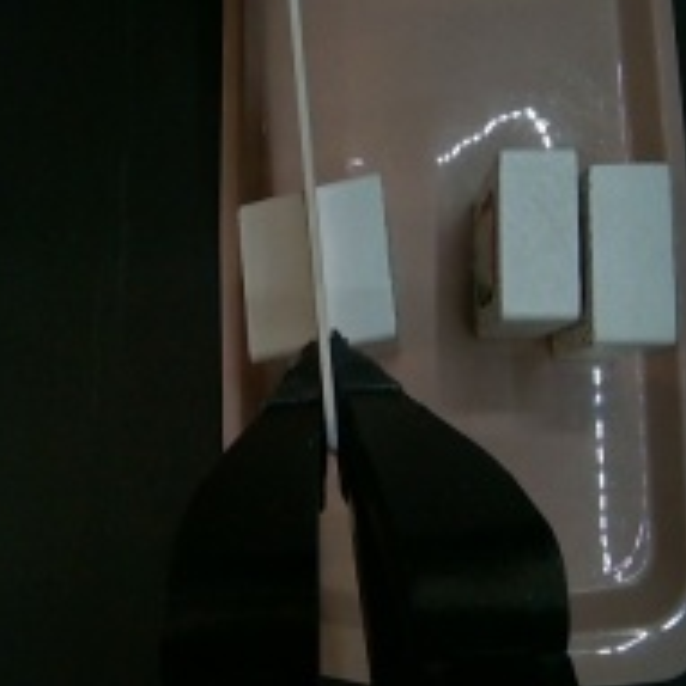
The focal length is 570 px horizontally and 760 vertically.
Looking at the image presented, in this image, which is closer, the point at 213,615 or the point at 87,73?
the point at 213,615

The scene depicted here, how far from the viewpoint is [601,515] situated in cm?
19.2

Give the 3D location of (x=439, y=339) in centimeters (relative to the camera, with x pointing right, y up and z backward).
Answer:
(3.3, 0.1, -19.9)

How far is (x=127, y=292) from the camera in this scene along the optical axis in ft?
0.671

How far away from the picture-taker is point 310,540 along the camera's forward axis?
7.5 cm

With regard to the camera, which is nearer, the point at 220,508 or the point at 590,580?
the point at 220,508

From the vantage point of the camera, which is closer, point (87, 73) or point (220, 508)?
point (220, 508)

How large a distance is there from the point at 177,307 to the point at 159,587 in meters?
0.075

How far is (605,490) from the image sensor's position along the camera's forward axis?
0.632ft

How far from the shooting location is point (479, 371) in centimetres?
19.7

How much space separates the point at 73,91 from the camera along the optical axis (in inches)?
8.35

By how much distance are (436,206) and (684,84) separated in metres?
0.091

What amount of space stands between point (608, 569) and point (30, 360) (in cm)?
21.1

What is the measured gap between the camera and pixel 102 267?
0.675 feet

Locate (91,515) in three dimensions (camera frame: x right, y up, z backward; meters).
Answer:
(-0.091, -0.047, -0.198)

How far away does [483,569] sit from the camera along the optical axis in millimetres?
74

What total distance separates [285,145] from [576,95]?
10.4 cm

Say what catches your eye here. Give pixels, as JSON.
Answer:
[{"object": "knife", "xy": [307, 134]}, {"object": "sushi roll", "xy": [540, 238]}]
